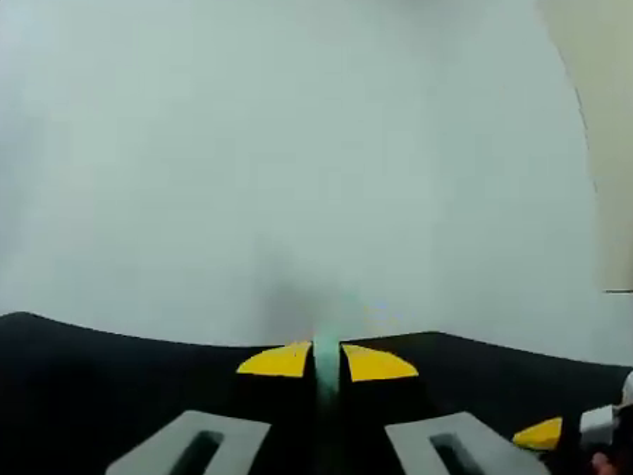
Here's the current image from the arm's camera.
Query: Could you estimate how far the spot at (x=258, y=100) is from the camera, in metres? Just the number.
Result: 0.71
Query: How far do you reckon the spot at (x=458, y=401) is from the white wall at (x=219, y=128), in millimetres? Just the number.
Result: 764
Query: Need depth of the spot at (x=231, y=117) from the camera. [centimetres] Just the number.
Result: 69
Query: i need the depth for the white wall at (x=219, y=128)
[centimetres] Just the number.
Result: 68
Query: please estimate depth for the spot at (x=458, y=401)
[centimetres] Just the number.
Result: 38
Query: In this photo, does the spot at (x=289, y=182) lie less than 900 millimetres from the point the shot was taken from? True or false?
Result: true
